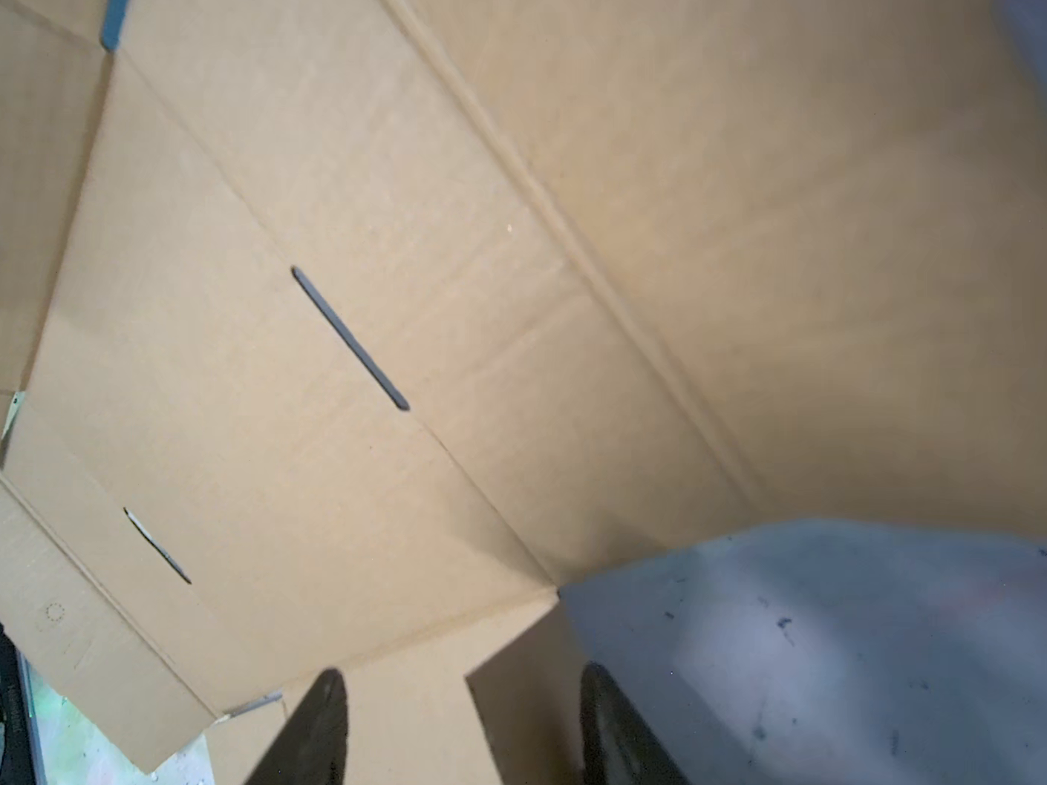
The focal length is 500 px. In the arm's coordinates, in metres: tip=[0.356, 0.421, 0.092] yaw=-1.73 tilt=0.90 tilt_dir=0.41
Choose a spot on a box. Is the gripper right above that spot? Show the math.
Box: pixel (493, 269)
Where the gripper would land: (463, 687)
Error right in the image: about 0.019 m
Error up in the image: about 0.071 m
Image right, in the arm's axes = (cos(yaw), sin(yaw)) = (cos(-1.73), sin(-1.73)) = (-0.159, -0.987)
Image up, in the arm's axes = (-sin(yaw), cos(yaw)) = (0.987, -0.159)
Move = error right * image right + error up * image up = 0.019 * (-0.159, -0.987) + 0.071 * (0.987, -0.159) = (0.067, -0.030) m
Goal = tip + move = (0.356, 0.421) + (0.067, -0.030) = (0.423, 0.391) m
Distance to move = sqrt(0.067^2 + (-0.030)^2) = 0.073 m
Lined up (within 0.02 m)? 0.073 >= 0.02, so no
